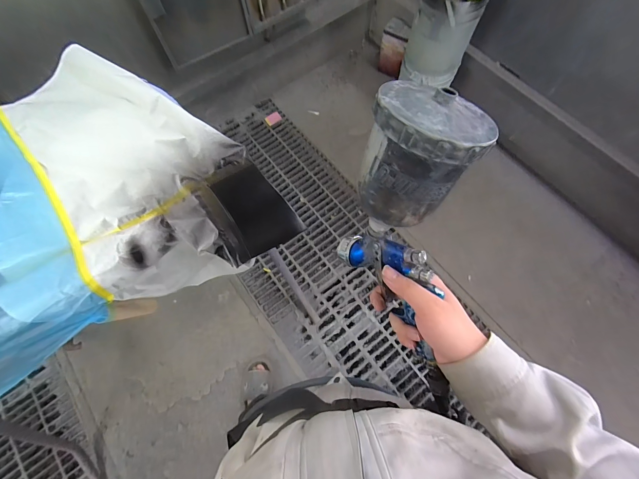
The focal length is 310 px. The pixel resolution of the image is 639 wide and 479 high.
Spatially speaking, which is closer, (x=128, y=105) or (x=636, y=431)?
(x=128, y=105)

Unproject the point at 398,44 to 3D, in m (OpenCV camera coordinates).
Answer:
(0.494, -1.222, 1.940)

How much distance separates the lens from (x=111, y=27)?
126.5 cm

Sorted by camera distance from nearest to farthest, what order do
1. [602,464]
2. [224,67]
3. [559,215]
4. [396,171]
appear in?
1. [396,171]
2. [602,464]
3. [224,67]
4. [559,215]

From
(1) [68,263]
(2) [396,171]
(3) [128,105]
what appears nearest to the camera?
(2) [396,171]

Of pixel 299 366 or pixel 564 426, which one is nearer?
pixel 564 426

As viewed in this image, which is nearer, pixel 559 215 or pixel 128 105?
pixel 128 105

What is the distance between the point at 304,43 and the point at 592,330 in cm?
250.2

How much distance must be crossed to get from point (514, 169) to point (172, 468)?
2621 mm

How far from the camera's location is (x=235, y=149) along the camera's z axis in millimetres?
603

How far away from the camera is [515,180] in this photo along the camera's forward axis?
7.220 ft

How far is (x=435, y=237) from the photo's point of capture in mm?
1835

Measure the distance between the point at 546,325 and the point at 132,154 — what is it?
2162 millimetres

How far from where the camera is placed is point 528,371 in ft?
1.096

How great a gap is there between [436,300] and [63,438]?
1789mm

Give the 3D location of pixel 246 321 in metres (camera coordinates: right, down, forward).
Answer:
(-0.374, 0.419, 1.585)

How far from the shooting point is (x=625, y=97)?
1372 millimetres

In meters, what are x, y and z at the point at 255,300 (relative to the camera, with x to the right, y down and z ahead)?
(-0.336, 0.318, 1.628)

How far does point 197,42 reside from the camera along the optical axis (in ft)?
4.657

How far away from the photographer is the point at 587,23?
4.165 feet

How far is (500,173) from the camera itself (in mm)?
2137

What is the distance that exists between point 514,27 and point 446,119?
1802 millimetres

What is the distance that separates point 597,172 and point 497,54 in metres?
0.959
